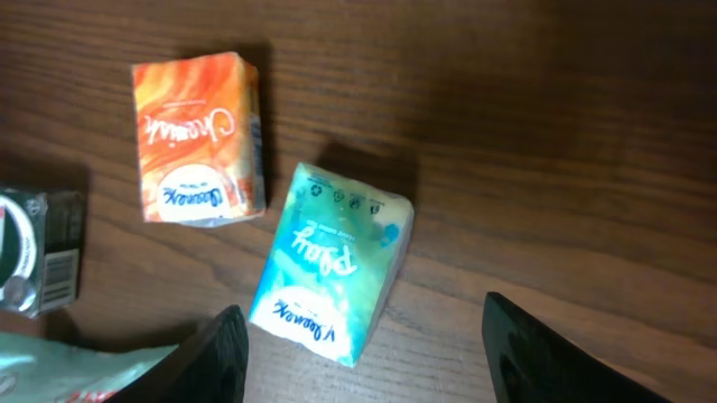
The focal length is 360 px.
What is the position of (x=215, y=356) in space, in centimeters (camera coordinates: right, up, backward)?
(-3.0, -3.3, -7.7)

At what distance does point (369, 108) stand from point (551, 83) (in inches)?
3.22

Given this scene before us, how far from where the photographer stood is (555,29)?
159 mm

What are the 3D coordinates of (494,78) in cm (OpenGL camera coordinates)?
(6.3, 5.5, -16.3)

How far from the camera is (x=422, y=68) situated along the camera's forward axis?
0.554ft

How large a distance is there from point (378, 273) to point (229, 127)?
0.09m

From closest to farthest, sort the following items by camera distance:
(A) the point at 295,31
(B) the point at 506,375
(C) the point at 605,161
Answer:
1. (B) the point at 506,375
2. (C) the point at 605,161
3. (A) the point at 295,31

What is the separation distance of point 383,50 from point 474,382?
0.16m

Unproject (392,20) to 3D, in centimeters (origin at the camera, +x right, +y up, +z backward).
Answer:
(1.8, 8.5, -17.1)

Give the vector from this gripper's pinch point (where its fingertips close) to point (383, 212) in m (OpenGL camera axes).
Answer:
(0.012, 0.030, -0.050)

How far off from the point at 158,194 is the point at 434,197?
0.411ft

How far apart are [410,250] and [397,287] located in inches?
0.74

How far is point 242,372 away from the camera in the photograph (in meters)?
0.09

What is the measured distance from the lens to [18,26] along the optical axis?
20.9cm

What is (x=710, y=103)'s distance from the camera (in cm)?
14.9

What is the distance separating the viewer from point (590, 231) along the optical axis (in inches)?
6.21

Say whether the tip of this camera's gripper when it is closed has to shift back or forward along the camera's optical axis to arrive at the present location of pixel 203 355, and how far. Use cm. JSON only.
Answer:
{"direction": "back", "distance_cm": 2.4}

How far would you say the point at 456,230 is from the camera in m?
0.17

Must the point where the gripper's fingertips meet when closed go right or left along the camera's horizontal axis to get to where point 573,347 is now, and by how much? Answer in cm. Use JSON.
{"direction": "right", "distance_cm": 4.1}

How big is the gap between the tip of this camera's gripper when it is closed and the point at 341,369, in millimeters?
97

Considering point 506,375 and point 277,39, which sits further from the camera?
point 277,39

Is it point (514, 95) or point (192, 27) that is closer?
point (514, 95)

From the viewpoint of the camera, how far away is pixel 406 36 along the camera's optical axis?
0.558 feet

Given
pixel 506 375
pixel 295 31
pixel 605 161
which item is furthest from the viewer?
pixel 295 31

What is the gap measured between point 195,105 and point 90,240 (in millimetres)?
112

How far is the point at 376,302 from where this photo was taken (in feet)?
0.47
